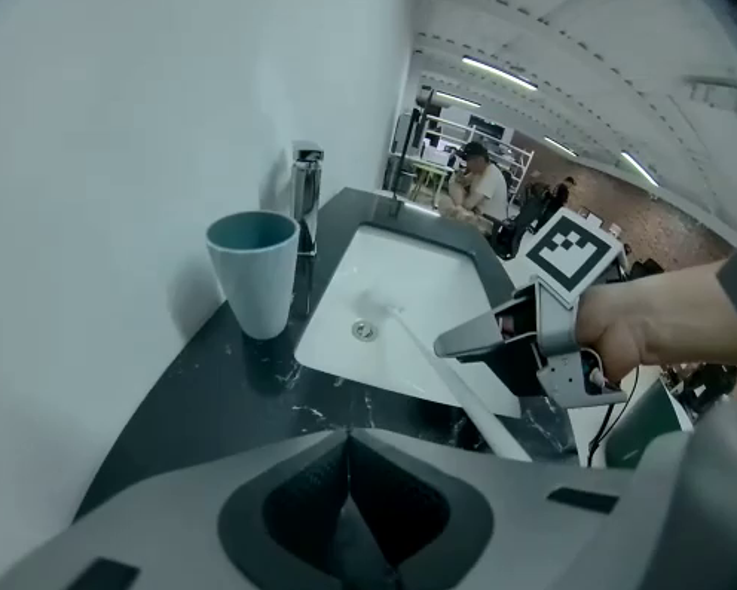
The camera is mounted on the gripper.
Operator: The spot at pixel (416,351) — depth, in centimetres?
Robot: About 34.4 centimetres from the camera.
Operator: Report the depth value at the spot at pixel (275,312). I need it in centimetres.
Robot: Roughly 27.0 centimetres.
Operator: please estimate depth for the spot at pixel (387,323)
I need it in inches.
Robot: Roughly 15.1 inches.
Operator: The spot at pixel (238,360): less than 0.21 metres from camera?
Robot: No.
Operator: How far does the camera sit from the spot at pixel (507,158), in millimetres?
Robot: It's 4888 millimetres away.
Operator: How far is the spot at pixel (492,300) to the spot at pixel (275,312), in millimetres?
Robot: Straight line: 467 millimetres.
